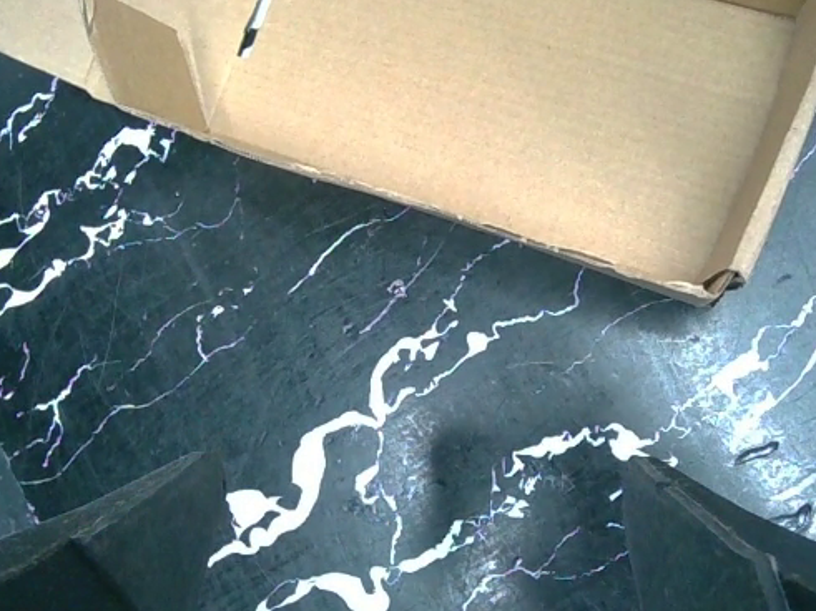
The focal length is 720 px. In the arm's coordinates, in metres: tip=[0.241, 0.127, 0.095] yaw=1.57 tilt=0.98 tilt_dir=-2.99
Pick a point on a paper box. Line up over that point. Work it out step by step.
Paper box: pixel (574, 112)
Spot straight below the gripper: (484, 462)
Gap right in the picture ≈ 0.031 m
Gap up in the picture ≈ 0.109 m
Picture right, in the arm's axes = (cos(yaw), sin(yaw)) = (cos(1.57), sin(1.57)) = (0.001, 1.000)
Picture up, in the arm's axes = (-sin(yaw), cos(yaw)) = (-1.000, 0.001)
Move = gap right * picture right + gap up * picture up = 0.031 * (0.001, 1.000) + 0.109 * (-1.000, 0.001) = (-0.109, 0.031) m
New position = tip + move = (0.241, 0.127) + (-0.109, 0.031) = (0.132, 0.158) m
Distance to move = sqrt((-0.109)^2 + 0.031^2) = 0.113 m
Already lined up (within 0.02 m)? 0.113 >= 0.02, so no
